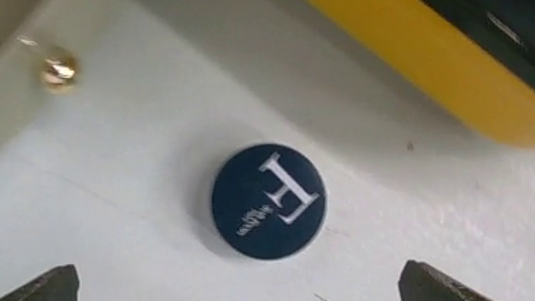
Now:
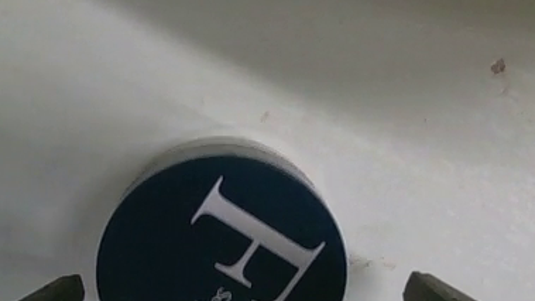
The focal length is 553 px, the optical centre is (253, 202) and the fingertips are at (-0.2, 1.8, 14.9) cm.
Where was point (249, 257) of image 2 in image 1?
[283, 193]
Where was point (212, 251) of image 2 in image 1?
[266, 186]
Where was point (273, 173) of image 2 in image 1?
[300, 157]
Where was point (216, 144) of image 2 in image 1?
[276, 144]
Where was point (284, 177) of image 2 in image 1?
[305, 160]
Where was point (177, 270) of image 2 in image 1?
[249, 192]
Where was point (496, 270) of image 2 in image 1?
[402, 250]
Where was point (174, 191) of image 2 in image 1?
[256, 155]
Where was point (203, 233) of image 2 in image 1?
[264, 177]
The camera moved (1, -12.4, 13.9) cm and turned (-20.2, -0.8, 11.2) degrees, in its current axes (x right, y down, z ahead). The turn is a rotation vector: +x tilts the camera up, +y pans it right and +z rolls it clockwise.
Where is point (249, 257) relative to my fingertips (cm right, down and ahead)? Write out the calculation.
Same point in image 1: (283, 193)
Lens distortion: small
Without the rotation = (283, 193) rotated by (20.2, 0.8, -11.2) degrees = (271, -18)
Disparity in y = -18 - 257 = -275 px
Pixels from centre = -18 - 202 = -220 px
Depth = (focal length * move down - pixels from centre * move ahead) / disparity = (553 * (-12.4) - (-220) * 13.9) / (-275) = (-6857.2 - (-3058)) / (-275) = -3799.2 / (-275) = 13.8 cm
Right of the camera = (x - centre x) * depth / focal length = (249 - 253) * 13.8 / 553 = -0.1 cm
Down from the camera = (y - centre y) * depth / focal length = (257 - 202) * 13.8 / 553 = 1.4 cm
Offset = (right, down, depth) - fingertips = (-0.1, 1.4, 13.8) - (-0.2, 1.8, 14.9) = (0.1, -0.4, -1.1) cm
Is that point where the fingertips would close? maybe
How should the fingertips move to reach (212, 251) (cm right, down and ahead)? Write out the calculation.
Same point in image 1: (266, 186)
Lens distortion: small
Without the rotation = (266, 186) rotated by (20.2, 0.8, -11.2) degrees = (251, -22)
Disparity in y = -22 - 251 = -273 px
Pixels from centre = -22 - 202 = -224 px
Depth = (focal length * move down - pixels from centre * move ahead) / disparity = (553 * (-12.4) - (-224) * 13.9) / (-273) = (-6857.2 - (-3113.6)) / (-273) = -3743.6 / (-273) = 13.7 cm
Right of the camera = (x - centre x) * depth / focal length = (212 - 253) * 13.7 / 553 = -1.0 cm
Down from the camera = (y - centre y) * depth / focal length = (251 - 202) * 13.7 / 553 = 1.2 cm
Offset = (right, down, depth) - fingertips = (-1.0, 1.2, 13.7) - (-0.2, 1.8, 14.9) = (-0.8, -0.6, -1.2) cm
Is that point where the fingertips would close? maybe
